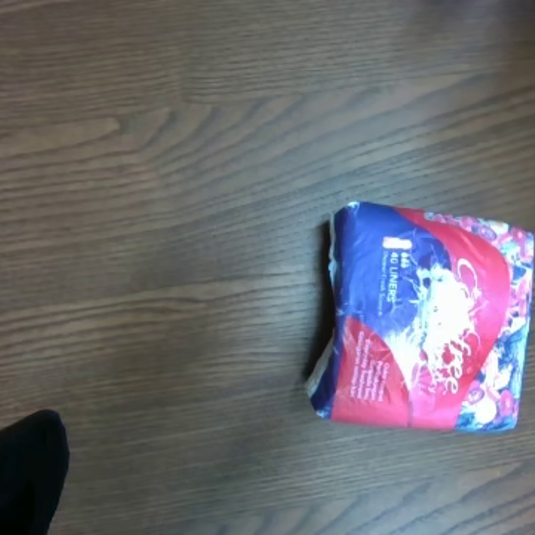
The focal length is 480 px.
Operator: How far laterally do the gripper fingers have to travel to be aligned with the red-and-blue packet @ 421,363? (in mm) No need to be exact. Number only. Count right as positive.
Robot: 64
Operator: Forward gap along the approach axis between gripper tips and the red-and-blue packet @ 421,363? (in mm) No need to be exact. Number only.
Robot: 157
